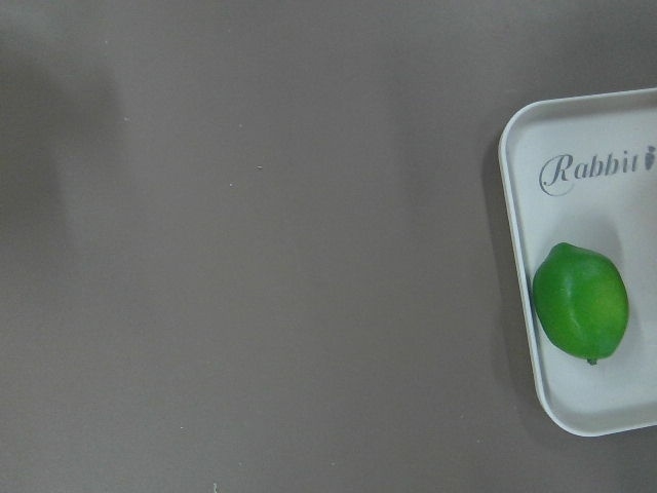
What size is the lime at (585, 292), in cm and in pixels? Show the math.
Real span ≈ 6.2 cm
Edge pixels: (558, 347), (604, 255)
Span in the image = sqrt((604 - 558)^2 + (347 - 255)^2) = 103 px
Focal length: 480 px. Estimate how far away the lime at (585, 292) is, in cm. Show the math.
Distance = focal length * real span / span in the image = 480 * 6.2 / 103 = 28.9 cm
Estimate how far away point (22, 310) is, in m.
0.302
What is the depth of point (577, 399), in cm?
32.0
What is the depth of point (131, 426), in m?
0.304
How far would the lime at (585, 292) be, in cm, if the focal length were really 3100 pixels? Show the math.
Distance = focal length * real span / span in the image = 3100 * 6.2 / 103 = 186.6 cm
